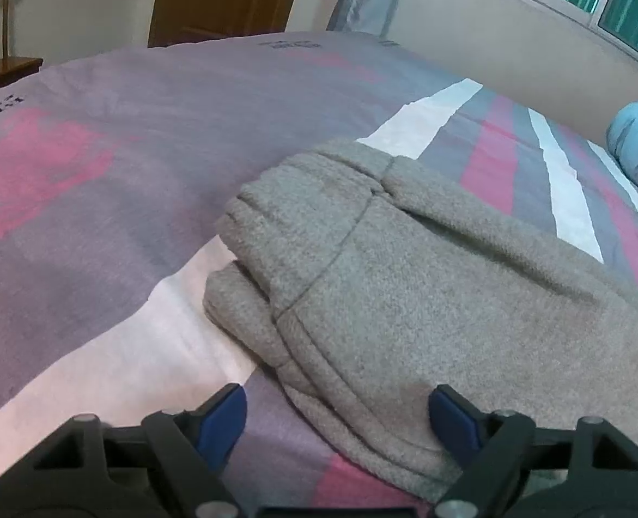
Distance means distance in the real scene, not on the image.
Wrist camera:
Operator: What's the straight distance from the spot at (78, 107) over to the spot at (191, 231)?
Robot: about 7.6 inches
Operator: What's the straight distance from the spot at (602, 244) over to the spot at (13, 394)?
Robot: about 18.2 inches
Operator: What's the straight distance from the spot at (156, 192) over to the spot at (484, 262)?
Robot: about 6.9 inches
